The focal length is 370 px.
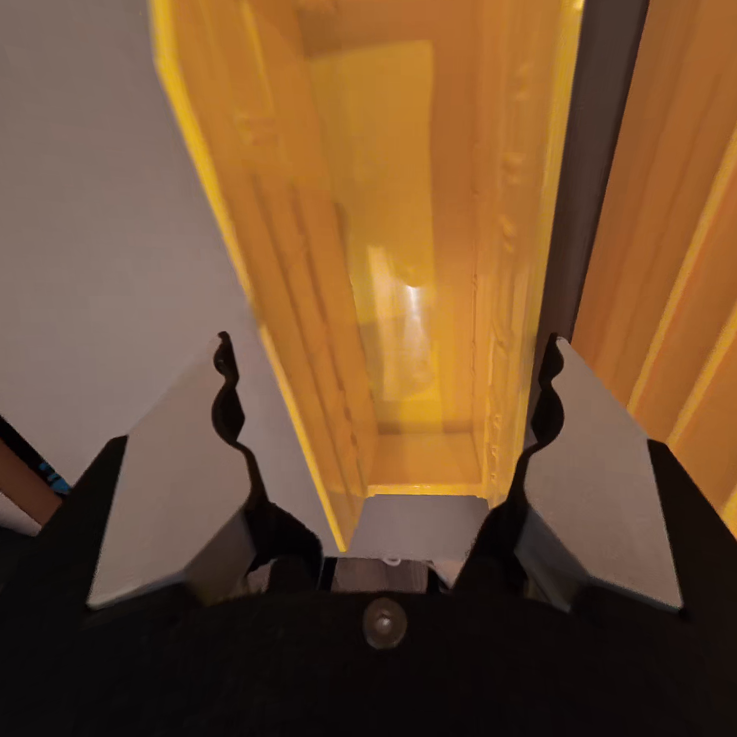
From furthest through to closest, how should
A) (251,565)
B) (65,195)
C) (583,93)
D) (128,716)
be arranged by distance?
1. (65,195)
2. (583,93)
3. (251,565)
4. (128,716)

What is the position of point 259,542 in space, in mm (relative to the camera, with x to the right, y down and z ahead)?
(-21, 34, 74)

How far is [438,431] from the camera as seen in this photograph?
0.989 ft

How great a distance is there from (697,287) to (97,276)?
328mm

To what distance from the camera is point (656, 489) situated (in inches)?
2.74

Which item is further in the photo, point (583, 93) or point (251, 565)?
point (583, 93)

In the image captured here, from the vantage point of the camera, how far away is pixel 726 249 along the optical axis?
100 millimetres

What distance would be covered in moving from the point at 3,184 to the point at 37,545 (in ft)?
0.890

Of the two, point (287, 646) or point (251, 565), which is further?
point (251, 565)

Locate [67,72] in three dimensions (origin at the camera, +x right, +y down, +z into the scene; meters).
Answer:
(-0.149, -0.148, 0.194)

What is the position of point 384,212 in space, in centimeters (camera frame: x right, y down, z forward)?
(1.1, -8.8, 20.9)

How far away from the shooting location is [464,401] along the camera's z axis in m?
0.280

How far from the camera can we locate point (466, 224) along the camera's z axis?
0.206 m

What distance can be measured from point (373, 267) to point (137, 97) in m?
0.147

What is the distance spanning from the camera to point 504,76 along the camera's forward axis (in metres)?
0.123

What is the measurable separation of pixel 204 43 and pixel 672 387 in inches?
7.44

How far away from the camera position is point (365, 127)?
0.186 m

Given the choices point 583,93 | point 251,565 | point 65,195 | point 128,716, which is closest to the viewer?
point 128,716

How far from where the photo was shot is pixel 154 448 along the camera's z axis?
8.5 centimetres

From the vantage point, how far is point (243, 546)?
69 millimetres

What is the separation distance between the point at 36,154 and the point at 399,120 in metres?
0.207

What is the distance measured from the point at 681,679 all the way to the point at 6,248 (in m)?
0.373

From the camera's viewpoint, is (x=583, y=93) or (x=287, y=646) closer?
(x=287, y=646)
